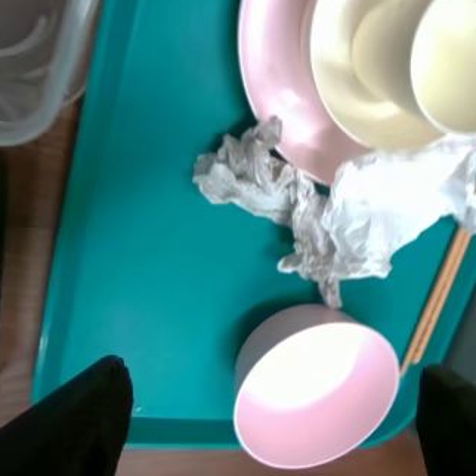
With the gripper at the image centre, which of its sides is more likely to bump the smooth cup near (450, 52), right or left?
right
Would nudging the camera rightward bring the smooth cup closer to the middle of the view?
yes
